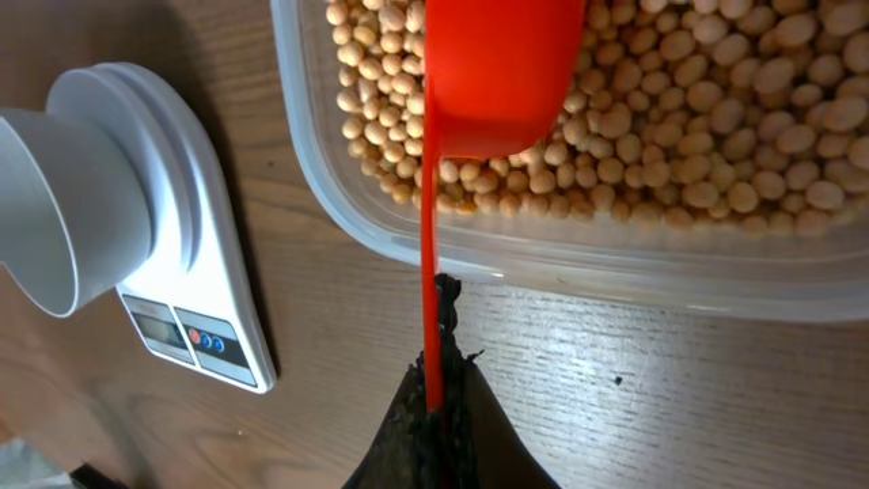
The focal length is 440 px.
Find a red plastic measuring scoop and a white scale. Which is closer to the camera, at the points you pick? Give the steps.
Red plastic measuring scoop: at (503, 42), depth ~ 8.6 cm
White scale: at (185, 292), depth ~ 29.6 cm
Depths: 8.6 < 29.6
Answer: red plastic measuring scoop
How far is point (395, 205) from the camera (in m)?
0.136
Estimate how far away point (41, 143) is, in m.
0.208
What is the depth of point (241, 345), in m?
0.286
